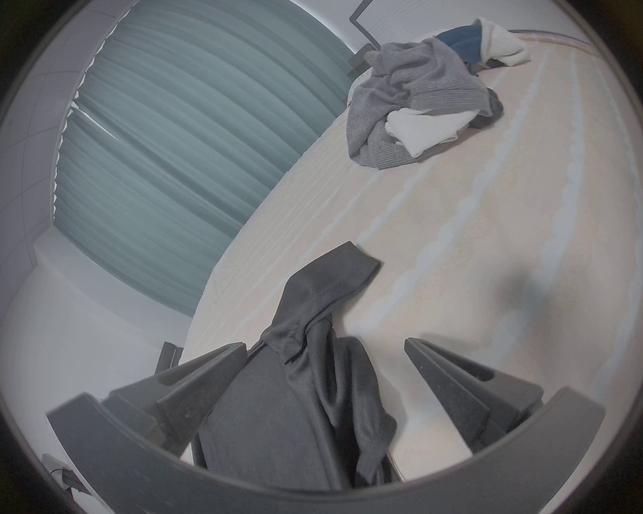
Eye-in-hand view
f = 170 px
- Along the viewing direction, how far away is the surface at <240, 204>? Measure in inches. A rough figure will do. Answer in JSON.
- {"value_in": 53}
- Along the viewing direction, how far away is the surface at <364, 115>? Measure in inches. A rough figure will do. Answer in JSON.
- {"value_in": 9}
- Along the viewing direction, how far away is the surface at <333, 192>? Measure in inches. A rough figure will do. Answer in JSON.
- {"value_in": 12}
- Along the viewing direction, how far away is the surface at <230, 218>? Measure in inches. A rough figure will do. Answer in JSON.
- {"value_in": 55}
- Along the viewing direction, how far away is the surface at <317, 151>? Measure in inches. A rough figure will do. Answer in JSON.
- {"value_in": 26}
- Along the viewing direction, how far away is the surface at <336, 152>? Measure in inches. A rough figure will do. Answer in JSON.
- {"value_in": 18}
